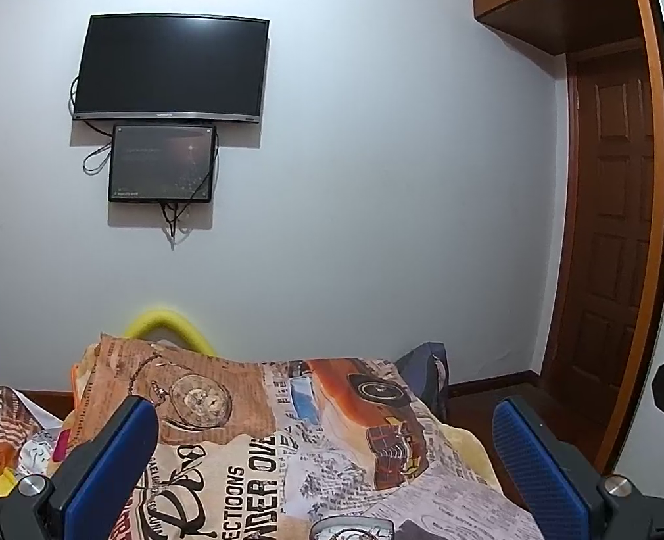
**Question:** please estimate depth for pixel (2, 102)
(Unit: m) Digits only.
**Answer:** 1.122

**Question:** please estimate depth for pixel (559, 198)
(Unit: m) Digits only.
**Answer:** 2.077

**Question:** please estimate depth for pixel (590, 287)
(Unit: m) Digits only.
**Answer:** 1.864

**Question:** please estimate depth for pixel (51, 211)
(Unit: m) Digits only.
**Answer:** 1.287

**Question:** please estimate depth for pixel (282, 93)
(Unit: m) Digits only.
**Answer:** 1.523

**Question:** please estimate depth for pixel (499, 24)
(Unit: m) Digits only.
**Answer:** 1.750

